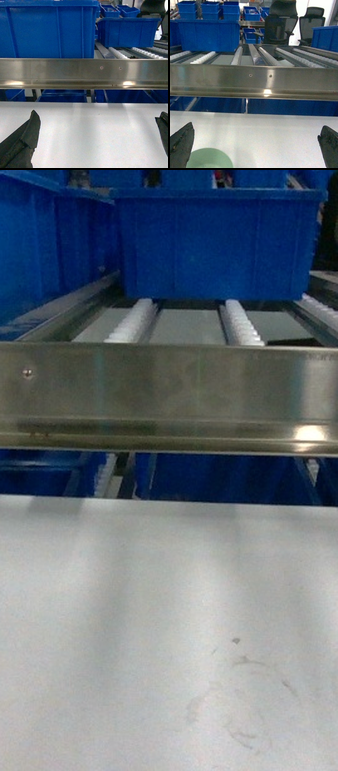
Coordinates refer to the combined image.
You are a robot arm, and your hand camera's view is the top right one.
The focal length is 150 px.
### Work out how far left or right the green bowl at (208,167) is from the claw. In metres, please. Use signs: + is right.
-0.09

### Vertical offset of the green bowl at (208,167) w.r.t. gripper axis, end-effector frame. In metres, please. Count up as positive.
-0.25

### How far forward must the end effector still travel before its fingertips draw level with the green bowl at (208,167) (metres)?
0.14

